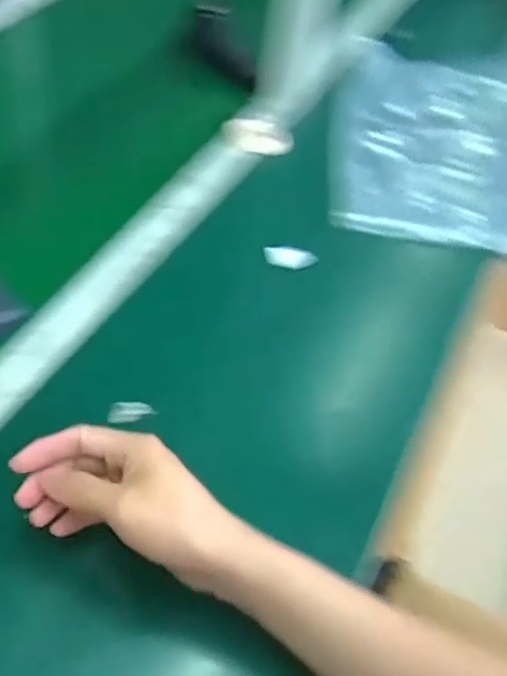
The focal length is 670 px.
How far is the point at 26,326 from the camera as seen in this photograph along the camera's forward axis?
58.4 cm

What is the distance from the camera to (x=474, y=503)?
71.2 centimetres

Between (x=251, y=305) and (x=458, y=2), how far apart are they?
86.0 cm

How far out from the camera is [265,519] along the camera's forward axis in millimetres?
890

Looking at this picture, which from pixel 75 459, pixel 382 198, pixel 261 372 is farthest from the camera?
pixel 261 372

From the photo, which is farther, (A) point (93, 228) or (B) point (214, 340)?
(A) point (93, 228)

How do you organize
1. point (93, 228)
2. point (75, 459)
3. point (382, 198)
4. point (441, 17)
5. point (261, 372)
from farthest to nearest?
point (441, 17) → point (93, 228) → point (261, 372) → point (382, 198) → point (75, 459)

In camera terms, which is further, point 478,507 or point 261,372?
point 261,372

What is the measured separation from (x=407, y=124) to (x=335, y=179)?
153mm

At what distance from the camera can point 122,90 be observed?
3.196 ft

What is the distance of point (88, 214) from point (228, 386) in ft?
1.144

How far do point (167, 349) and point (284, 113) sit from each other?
343mm

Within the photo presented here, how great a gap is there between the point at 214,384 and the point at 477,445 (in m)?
0.356

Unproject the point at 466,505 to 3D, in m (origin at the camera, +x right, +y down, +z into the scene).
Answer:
(0.221, 0.177, 0.716)

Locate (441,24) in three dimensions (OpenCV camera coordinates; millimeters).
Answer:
(365, -613, 1444)

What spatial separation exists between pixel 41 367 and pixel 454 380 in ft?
1.471

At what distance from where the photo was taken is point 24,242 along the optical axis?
99.7 cm

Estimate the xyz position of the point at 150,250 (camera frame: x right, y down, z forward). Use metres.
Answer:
(-0.102, -0.084, 0.658)

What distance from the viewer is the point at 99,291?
24.29 inches

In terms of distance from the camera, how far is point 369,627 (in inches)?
14.39

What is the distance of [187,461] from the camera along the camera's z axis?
36.85 inches

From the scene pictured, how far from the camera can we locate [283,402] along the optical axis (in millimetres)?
889

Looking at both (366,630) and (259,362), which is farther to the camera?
(259,362)
